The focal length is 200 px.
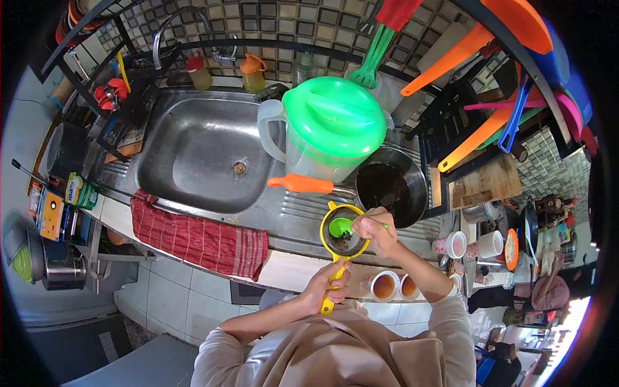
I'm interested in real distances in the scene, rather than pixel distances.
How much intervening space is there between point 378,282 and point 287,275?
0.722ft

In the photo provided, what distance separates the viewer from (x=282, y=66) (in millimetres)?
504

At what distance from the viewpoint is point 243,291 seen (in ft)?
3.94

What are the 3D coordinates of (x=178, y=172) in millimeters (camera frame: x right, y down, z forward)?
(-431, -95, 596)

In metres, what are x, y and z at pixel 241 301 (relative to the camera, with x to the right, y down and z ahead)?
(-0.396, 0.677, 1.150)

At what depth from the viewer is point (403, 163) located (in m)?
0.47

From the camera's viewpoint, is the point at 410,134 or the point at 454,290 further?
the point at 410,134

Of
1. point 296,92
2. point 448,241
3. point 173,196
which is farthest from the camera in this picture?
point 173,196

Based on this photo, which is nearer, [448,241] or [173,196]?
[448,241]

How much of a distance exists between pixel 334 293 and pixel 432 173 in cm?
39.1

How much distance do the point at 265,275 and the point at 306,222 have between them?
0.531ft

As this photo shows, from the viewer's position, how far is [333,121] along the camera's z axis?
27.9cm

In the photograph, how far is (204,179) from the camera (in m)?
0.60

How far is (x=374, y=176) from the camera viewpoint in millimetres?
644

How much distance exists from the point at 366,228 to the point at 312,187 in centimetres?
11.9

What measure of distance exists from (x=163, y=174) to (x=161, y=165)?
0.04 m

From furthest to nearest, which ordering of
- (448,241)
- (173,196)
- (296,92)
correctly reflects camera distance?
(173,196) > (448,241) > (296,92)

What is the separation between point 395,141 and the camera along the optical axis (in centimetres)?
57.5

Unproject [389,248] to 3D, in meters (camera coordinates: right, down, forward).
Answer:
(0.123, 0.069, 0.253)

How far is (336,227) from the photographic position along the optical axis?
408 mm

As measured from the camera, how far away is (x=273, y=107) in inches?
10.40

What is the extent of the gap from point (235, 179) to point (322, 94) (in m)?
0.45

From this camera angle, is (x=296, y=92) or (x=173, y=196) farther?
(x=173, y=196)
